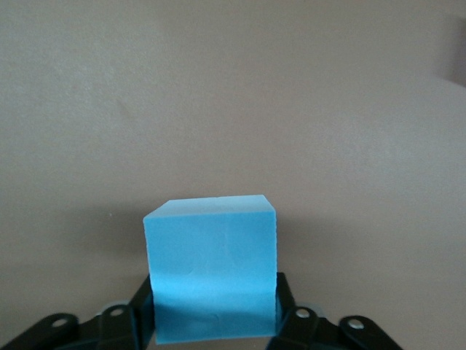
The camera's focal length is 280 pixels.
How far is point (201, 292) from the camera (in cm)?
13.6
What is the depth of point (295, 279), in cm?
22.1
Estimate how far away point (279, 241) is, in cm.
21.9
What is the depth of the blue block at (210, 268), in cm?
13.4
